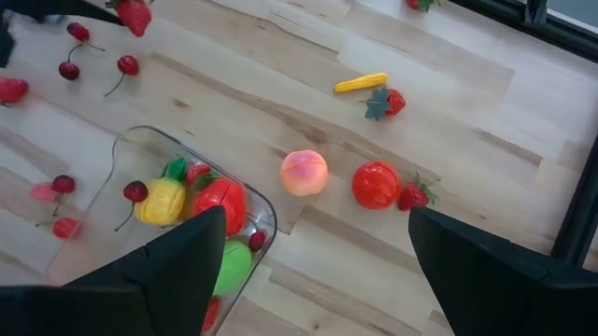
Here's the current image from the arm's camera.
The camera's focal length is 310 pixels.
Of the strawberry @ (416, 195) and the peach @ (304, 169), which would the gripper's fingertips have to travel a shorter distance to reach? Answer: peach
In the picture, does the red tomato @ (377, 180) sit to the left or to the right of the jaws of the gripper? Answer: right
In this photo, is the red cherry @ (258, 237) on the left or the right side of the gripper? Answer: left
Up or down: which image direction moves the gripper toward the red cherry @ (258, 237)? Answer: down
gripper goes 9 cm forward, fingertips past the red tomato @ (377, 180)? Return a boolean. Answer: False
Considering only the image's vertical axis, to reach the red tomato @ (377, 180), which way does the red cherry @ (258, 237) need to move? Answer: up
